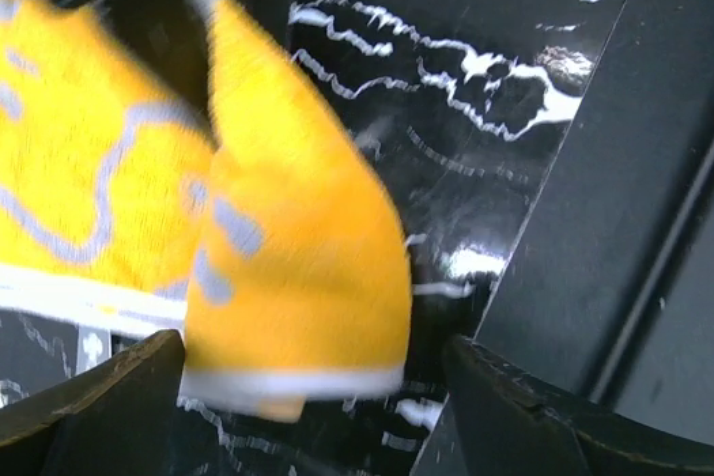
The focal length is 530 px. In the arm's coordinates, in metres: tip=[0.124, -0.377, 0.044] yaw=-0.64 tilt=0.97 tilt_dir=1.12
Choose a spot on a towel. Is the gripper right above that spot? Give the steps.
Towel: at (60, 189)
Spot straight below the gripper: (313, 352)
Gap right in the image ≈ -0.109 m
Gap up in the image ≈ 0.058 m
Image right, in the arm's axes = (cos(yaw), sin(yaw)) = (cos(-0.64), sin(-0.64)) = (0.802, -0.597)
Image up, in the arm's axes = (-sin(yaw), cos(yaw)) = (0.597, 0.802)
Move = gap right * image right + gap up * image up = -0.109 * (0.802, -0.597) + 0.058 * (0.597, 0.802) = (-0.053, 0.112) m
Goal = tip + move = (0.124, -0.377) + (-0.053, 0.112) = (0.071, -0.265) m
Distance to move = sqrt((-0.053)^2 + 0.112^2) = 0.124 m
Lined up (within 0.02 m)? 0.124 >= 0.02, so no
